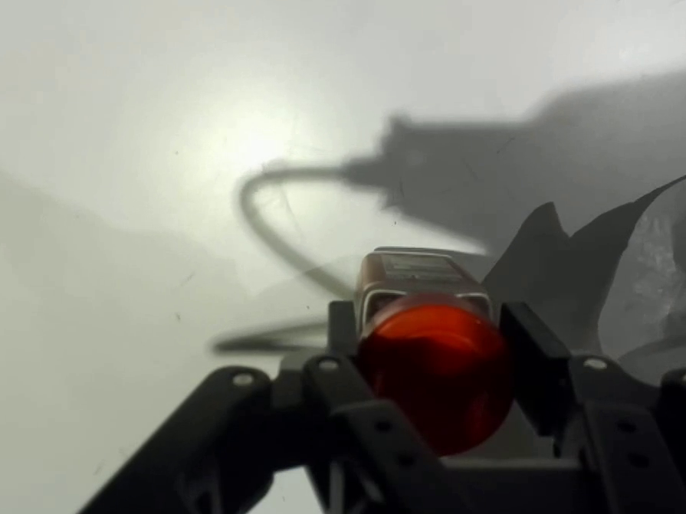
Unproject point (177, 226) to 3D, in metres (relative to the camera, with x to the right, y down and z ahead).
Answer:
(-0.081, -0.015, 0.274)

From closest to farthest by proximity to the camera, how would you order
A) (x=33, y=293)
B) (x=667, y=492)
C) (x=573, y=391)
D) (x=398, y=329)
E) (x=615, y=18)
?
1. (x=667, y=492)
2. (x=573, y=391)
3. (x=398, y=329)
4. (x=615, y=18)
5. (x=33, y=293)

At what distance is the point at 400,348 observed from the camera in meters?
0.148

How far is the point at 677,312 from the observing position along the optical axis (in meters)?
0.197

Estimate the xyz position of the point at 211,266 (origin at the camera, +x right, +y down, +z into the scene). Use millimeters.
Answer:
(-65, 5, 277)

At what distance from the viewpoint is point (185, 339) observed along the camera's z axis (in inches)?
11.13

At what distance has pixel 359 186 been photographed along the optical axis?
26.8 cm

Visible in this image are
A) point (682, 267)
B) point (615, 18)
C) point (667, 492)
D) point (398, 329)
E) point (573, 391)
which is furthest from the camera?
point (615, 18)

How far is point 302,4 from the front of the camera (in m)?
0.256

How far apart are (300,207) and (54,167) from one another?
0.400ft

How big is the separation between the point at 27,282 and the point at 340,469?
0.242m

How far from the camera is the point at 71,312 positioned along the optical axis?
0.282 meters

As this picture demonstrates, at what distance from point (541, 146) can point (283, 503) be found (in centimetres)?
22.0

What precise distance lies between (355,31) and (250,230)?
4.11 inches

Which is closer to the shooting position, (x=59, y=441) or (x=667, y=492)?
(x=667, y=492)

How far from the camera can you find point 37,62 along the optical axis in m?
0.264

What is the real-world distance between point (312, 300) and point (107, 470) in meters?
0.144

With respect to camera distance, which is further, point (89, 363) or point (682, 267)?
point (89, 363)

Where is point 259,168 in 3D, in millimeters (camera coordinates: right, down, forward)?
(-40, -42, 268)

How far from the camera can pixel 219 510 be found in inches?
3.99

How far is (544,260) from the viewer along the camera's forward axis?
270 millimetres

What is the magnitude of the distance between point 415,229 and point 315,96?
0.078 m

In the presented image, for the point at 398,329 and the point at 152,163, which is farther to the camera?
the point at 152,163
